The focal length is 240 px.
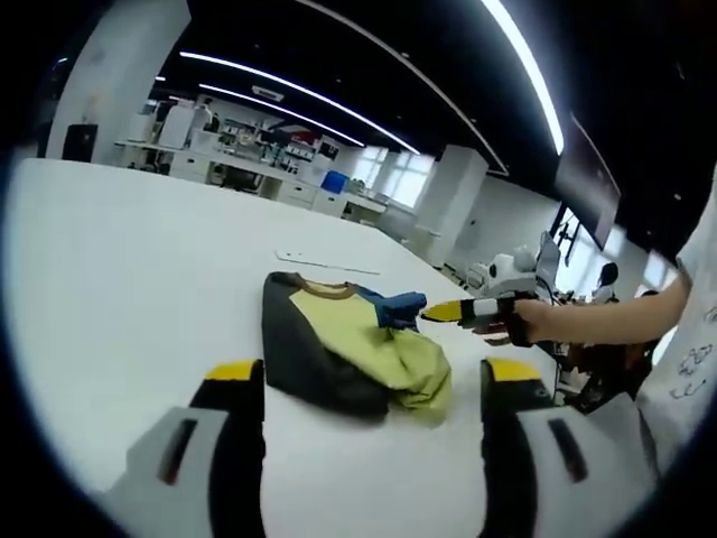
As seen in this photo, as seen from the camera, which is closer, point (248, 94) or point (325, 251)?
point (325, 251)

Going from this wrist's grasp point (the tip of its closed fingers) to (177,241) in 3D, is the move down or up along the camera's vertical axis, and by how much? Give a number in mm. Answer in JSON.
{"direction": "up", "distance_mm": 91}

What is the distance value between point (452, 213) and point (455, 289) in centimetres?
392.4

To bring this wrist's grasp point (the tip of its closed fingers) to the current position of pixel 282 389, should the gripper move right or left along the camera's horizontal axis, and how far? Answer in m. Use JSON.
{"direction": "left", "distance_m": 0.089}

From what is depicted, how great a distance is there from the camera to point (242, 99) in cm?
457.2

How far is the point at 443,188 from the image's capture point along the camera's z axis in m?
4.526

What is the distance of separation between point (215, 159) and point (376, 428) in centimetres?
246.3

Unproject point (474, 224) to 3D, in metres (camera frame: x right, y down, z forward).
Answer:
(2.476, -0.886, 5.160)

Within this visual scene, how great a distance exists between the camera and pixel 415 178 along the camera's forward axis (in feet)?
17.922

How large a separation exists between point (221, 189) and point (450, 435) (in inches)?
41.74

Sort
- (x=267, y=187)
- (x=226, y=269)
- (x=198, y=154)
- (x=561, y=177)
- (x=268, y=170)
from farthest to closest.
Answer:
(x=267, y=187) → (x=268, y=170) → (x=198, y=154) → (x=561, y=177) → (x=226, y=269)

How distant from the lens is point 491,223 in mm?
4867

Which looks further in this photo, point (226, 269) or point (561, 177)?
point (561, 177)

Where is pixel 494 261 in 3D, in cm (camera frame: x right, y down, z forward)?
(20.7, -0.1, 35.3)

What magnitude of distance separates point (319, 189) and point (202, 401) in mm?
2597

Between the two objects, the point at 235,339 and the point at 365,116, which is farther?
the point at 365,116

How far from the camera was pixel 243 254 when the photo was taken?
0.437 metres

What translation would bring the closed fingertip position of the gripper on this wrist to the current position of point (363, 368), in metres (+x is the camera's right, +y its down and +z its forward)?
(-0.004, 0.068, 0.123)

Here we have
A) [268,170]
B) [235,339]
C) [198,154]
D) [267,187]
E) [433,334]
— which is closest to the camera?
[235,339]

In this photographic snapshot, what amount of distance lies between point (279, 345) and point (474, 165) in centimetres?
503.3

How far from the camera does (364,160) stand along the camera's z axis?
5.767 metres

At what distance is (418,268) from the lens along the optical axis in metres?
0.942

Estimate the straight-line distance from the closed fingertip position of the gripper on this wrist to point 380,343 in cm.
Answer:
20.5

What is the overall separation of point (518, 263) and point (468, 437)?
263 mm

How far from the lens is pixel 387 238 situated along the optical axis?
4.246 ft

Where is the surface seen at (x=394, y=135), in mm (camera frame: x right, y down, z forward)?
(623, -3138, 5221)

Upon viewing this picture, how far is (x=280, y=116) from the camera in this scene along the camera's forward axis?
533.4cm
